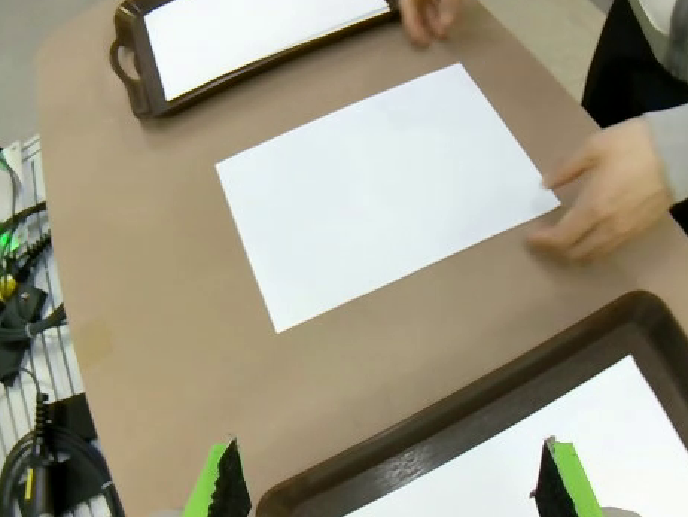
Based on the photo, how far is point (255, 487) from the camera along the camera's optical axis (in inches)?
16.78

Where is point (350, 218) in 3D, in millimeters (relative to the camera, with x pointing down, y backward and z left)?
(-39, -517, -6)

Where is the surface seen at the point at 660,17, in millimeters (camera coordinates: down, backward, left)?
(-274, -478, -341)

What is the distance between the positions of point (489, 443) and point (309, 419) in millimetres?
153

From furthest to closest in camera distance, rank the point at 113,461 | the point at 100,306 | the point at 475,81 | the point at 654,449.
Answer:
the point at 475,81 > the point at 100,306 > the point at 113,461 > the point at 654,449

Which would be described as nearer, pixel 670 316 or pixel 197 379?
pixel 670 316

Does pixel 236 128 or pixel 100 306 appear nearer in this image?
pixel 100 306

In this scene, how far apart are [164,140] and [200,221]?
13.1 centimetres

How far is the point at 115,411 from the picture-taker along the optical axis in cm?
47.4

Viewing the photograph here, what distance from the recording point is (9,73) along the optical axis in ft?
6.996

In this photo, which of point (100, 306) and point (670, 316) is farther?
point (100, 306)

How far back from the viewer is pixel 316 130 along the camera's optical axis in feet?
1.866

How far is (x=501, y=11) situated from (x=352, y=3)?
147.2 cm

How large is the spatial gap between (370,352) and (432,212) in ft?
0.484

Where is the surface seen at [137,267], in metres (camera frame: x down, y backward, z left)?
(0.007, -0.535, 0.216)

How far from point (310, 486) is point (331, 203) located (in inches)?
10.53

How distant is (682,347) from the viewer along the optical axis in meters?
0.390

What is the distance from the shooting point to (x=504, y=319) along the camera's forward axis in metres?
0.452

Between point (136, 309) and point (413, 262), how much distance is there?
10.97 inches

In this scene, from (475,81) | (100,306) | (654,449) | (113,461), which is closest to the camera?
(654,449)

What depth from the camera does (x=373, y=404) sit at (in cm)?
44.1

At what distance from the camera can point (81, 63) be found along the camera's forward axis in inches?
27.55

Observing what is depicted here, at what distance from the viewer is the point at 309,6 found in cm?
65.4
